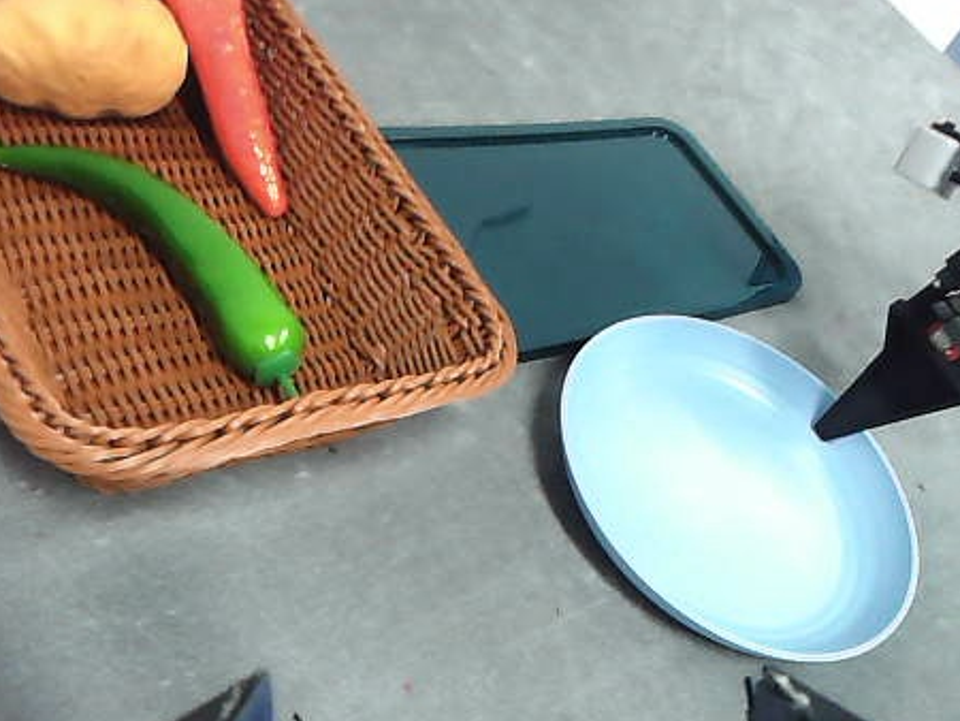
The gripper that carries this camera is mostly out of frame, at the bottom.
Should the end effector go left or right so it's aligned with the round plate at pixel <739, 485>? Right, no doubt.
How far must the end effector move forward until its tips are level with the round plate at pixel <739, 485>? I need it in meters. Still 0.353 m.
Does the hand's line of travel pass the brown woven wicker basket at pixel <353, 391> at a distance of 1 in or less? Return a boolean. False
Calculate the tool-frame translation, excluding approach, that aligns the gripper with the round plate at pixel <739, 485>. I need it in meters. To center the round plate at pixel <739, 485> on the tool axis, the gripper moves 0.115 m to the right and 0.091 m down.
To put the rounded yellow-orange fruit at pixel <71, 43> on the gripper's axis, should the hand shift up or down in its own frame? It's up.
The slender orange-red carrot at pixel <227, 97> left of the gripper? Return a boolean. True
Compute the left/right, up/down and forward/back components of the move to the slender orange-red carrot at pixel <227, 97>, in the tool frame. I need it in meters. Shift 0.130 m to the left, 0.091 m up and 0.361 m forward.
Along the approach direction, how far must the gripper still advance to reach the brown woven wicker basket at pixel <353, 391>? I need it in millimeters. Roughly 222 mm ahead of the tips.
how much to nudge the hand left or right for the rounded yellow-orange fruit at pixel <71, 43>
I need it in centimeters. About 18.1 cm to the left.
